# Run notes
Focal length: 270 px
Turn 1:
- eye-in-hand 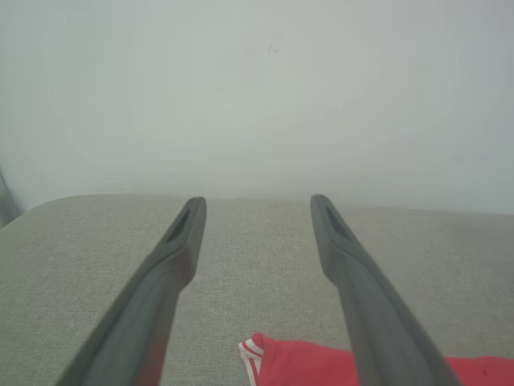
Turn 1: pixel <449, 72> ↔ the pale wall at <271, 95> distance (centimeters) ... 40.3
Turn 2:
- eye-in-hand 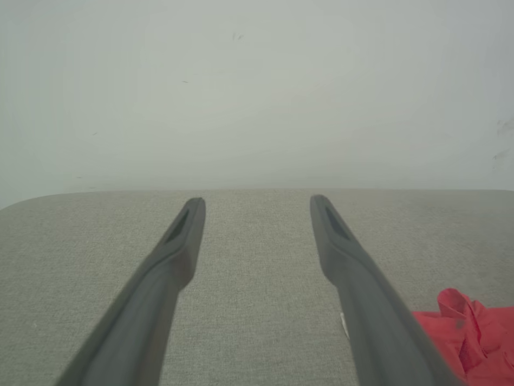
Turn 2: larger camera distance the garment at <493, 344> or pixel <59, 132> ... pixel <59, 132>
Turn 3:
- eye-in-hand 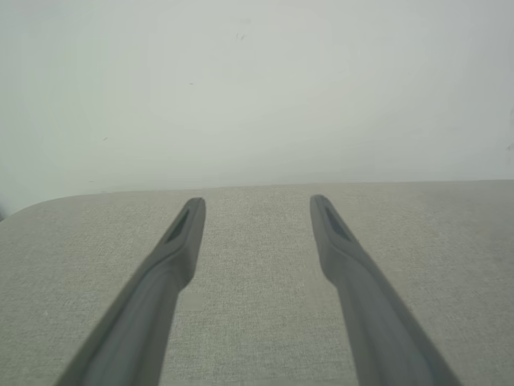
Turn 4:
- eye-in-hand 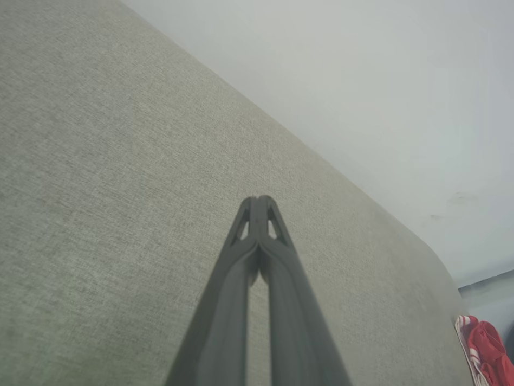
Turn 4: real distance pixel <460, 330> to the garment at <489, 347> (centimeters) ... 4.5
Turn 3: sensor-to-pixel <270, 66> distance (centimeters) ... 56.5
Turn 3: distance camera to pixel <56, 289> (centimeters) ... 28.7
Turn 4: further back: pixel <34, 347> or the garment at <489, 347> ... garment at <489, 347>
